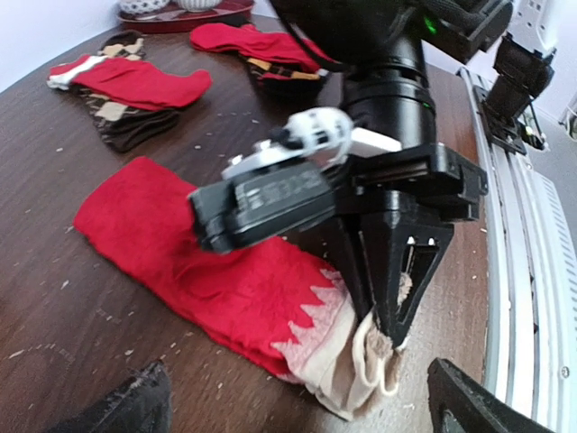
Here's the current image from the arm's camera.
**Question:** Quick check: fingertips to the red sock at (249, 297), along the approach axis, how far?
**Answer:** roughly 73 mm

**Question:** Align with the red sock at (249, 297): left or right?
**Answer:** left

